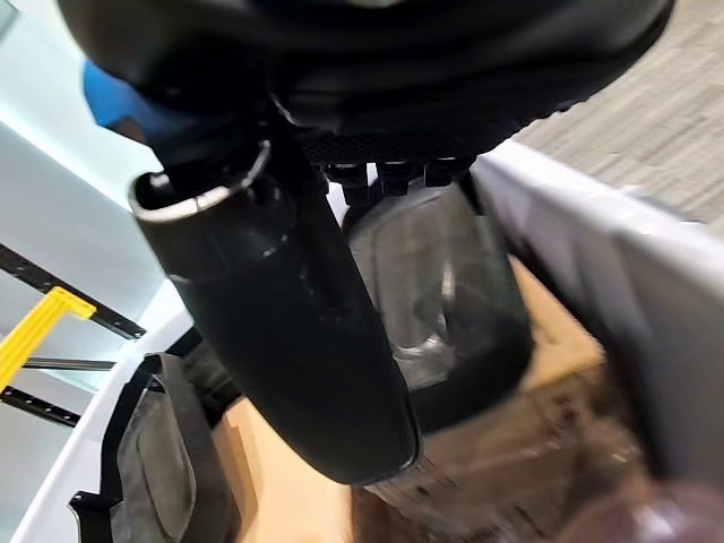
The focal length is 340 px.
Q: Compare the depth of point (189, 260) and point (243, 516); which is closer to the camera?
A: point (189, 260)
Q: What depth would a depth sensor at the camera report for point (327, 445)? [centimeters]
A: ~6.8 cm
Q: Am I right that point (121, 488) is closer to the camera than point (218, 290), or not? Write 1 for yes and 0 for no.
A: 0
Q: Could you estimate how far point (404, 106) is from the camera? [centimeters]
A: ~5.4 cm
Q: how far away is point (320, 256) from the camera in this shot
[centimeters]
A: ~5.5 cm
